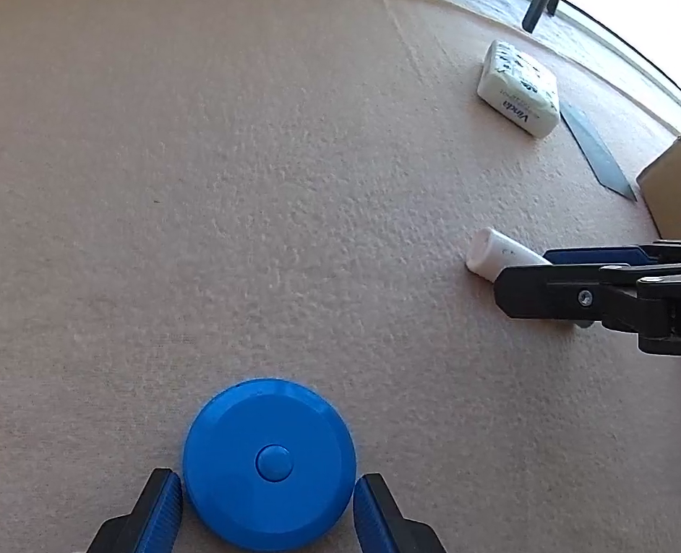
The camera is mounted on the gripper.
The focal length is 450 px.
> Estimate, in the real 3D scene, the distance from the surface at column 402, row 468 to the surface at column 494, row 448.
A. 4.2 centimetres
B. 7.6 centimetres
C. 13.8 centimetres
A. 4.2 centimetres
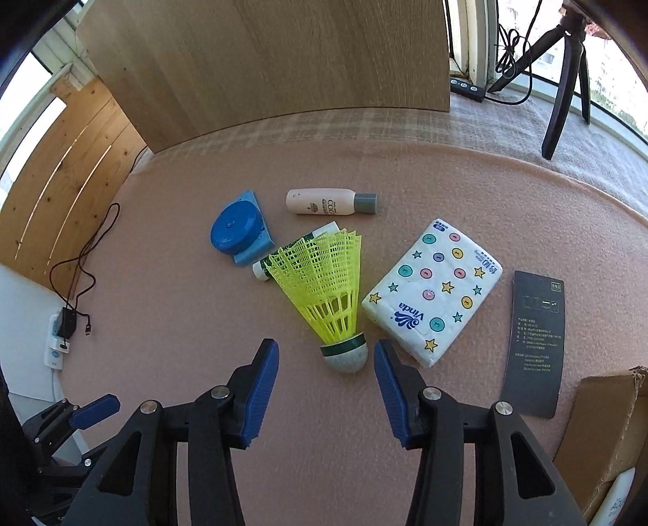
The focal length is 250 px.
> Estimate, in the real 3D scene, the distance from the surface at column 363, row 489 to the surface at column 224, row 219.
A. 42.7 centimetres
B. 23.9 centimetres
B. 23.9 centimetres
